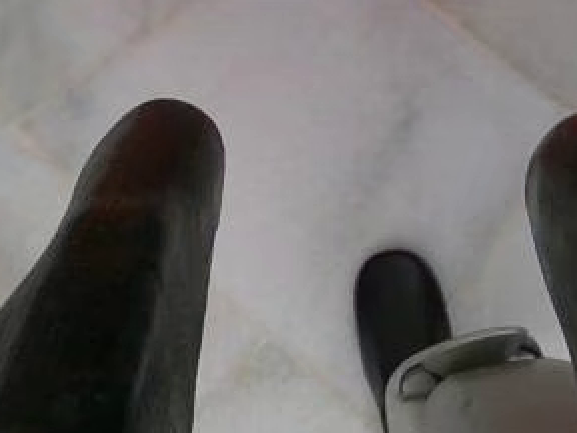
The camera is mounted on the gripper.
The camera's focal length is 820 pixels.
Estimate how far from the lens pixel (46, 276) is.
It's about 69 millimetres away.
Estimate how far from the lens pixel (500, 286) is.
It's about 639 millimetres away.
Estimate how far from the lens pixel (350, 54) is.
It's about 647 millimetres away.
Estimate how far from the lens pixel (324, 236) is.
It's about 655 millimetres away.
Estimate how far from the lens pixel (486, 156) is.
It's about 637 millimetres away.
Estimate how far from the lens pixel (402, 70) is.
It's about 643 millimetres away.
